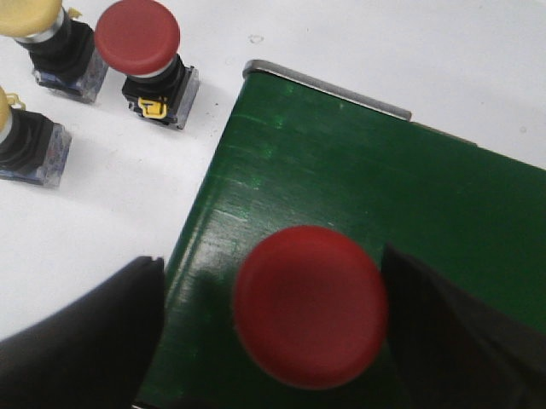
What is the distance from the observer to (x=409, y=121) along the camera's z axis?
7.59 inches

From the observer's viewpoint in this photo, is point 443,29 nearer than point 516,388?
No

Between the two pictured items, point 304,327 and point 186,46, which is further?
point 186,46

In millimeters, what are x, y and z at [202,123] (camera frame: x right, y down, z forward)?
(-45, -39, 263)

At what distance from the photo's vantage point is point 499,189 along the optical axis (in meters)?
0.187

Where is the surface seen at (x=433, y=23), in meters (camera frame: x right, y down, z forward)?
(0.108, -0.110, 0.285)

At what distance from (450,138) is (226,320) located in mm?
128

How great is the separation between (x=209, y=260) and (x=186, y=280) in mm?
12

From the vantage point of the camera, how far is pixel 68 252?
241 millimetres

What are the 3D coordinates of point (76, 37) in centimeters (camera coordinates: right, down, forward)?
(-10.8, -8.1, 23.0)

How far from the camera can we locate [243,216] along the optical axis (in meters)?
0.180

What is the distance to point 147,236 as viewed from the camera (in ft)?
0.803

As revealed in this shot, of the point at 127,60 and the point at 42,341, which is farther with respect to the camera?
the point at 127,60

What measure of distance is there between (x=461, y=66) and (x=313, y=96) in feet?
0.464

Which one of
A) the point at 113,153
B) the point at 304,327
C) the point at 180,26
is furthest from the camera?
the point at 180,26

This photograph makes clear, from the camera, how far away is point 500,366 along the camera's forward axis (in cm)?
7.1

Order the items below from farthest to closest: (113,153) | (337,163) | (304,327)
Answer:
(113,153)
(337,163)
(304,327)

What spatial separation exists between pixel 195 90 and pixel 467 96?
17.6 cm

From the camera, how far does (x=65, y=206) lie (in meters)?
0.247

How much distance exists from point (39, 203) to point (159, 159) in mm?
73

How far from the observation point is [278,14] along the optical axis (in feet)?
0.927

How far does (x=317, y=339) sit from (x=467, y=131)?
0.695 feet

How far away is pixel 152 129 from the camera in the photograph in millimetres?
260
